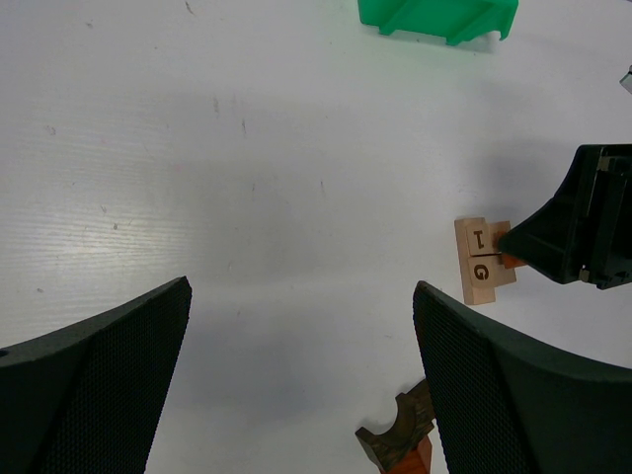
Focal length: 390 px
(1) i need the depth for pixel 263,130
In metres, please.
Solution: Approximately 0.341 m.
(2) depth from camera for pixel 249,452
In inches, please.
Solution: It's roughly 12.1 in from the lens.
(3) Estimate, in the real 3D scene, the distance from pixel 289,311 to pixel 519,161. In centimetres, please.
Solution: Looks like 33.1 cm.
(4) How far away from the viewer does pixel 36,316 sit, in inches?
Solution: It's roughly 10.4 in from the lens.
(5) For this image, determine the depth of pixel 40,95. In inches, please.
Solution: Its depth is about 11.0 in.
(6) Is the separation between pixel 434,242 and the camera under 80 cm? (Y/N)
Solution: Y
